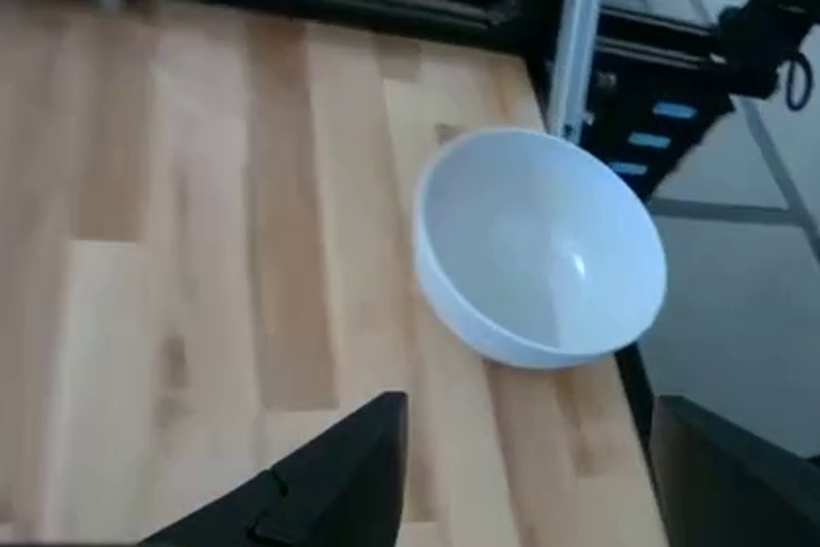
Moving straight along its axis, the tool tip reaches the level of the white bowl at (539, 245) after 12 inches.
